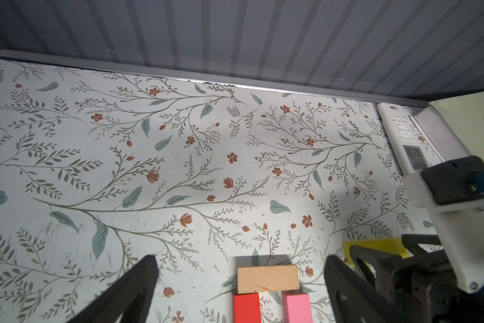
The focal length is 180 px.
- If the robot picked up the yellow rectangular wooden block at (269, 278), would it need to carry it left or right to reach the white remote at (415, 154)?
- Right
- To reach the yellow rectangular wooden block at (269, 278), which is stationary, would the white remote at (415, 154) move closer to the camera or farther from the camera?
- Closer
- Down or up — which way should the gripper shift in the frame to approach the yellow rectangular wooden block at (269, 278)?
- Down
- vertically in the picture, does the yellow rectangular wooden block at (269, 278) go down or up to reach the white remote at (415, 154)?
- Up
